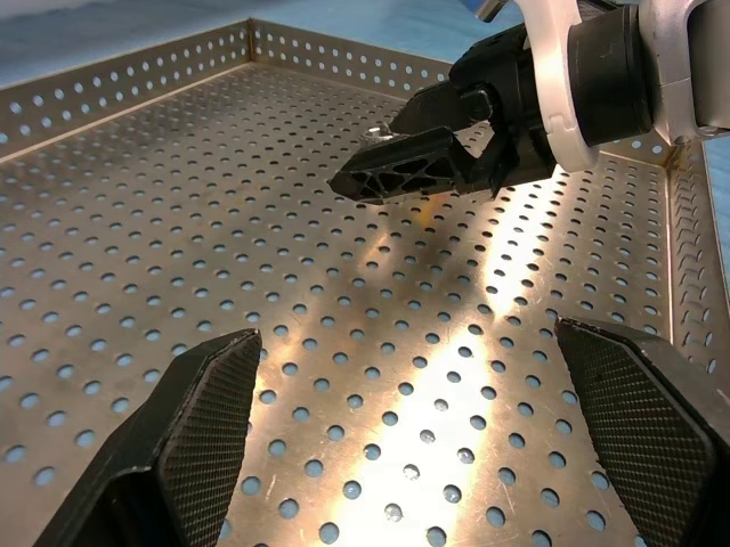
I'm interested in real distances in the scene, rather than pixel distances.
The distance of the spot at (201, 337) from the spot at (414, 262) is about 10.8 centimeters.
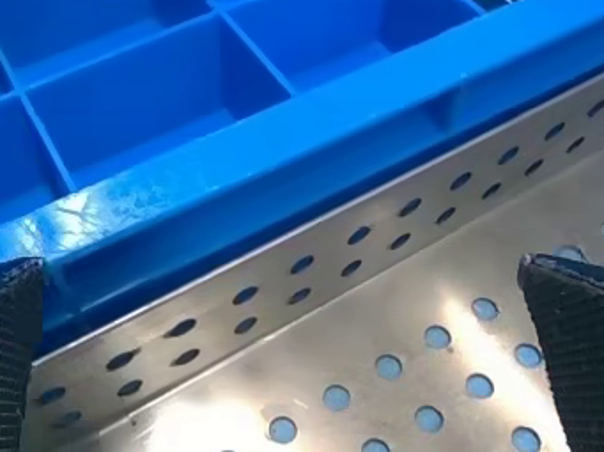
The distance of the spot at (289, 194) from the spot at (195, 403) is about 6.0 centimeters.
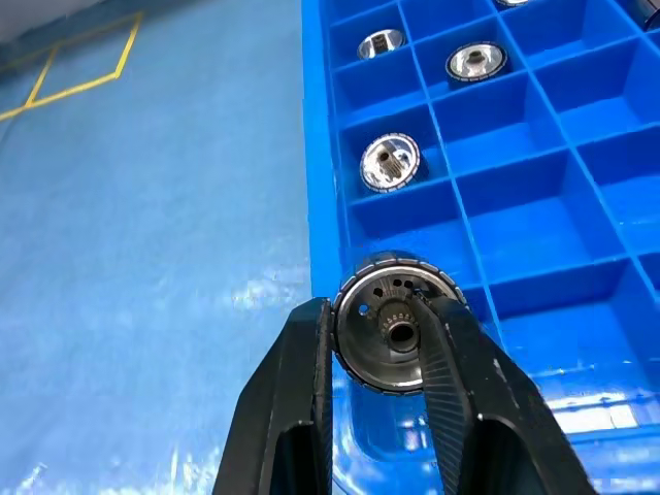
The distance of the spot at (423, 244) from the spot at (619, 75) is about 13.4 centimeters.
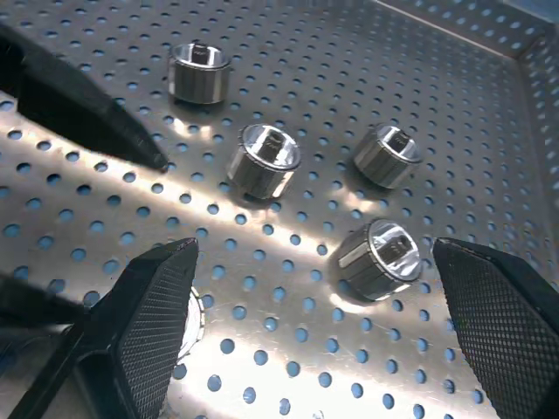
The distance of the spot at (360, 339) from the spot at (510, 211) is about 17.5 centimeters.
